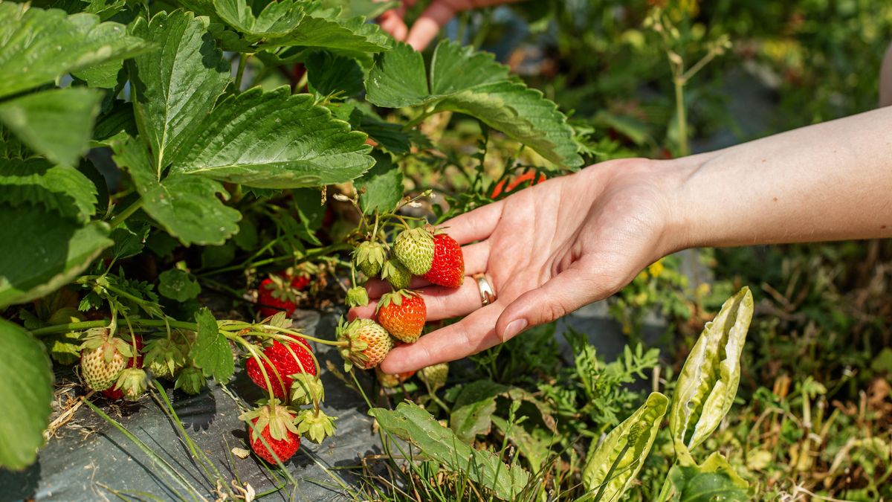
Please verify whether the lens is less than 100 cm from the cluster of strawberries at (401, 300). yes
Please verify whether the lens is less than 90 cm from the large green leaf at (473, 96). yes
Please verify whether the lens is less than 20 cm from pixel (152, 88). no
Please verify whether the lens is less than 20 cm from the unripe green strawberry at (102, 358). no
